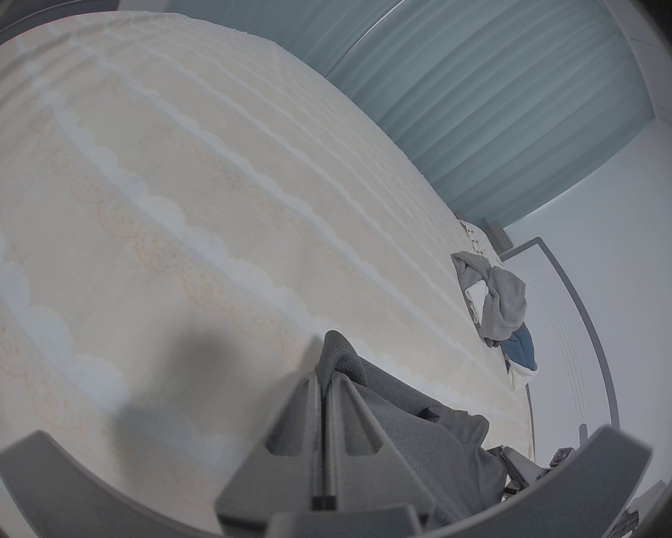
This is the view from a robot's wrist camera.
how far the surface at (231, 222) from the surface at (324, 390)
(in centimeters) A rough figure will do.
about 10 centimeters

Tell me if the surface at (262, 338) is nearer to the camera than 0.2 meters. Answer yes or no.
yes

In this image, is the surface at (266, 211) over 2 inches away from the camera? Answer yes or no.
yes

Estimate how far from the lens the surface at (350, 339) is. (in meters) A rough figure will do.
about 0.13 meters

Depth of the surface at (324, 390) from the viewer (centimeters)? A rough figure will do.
about 8 centimeters

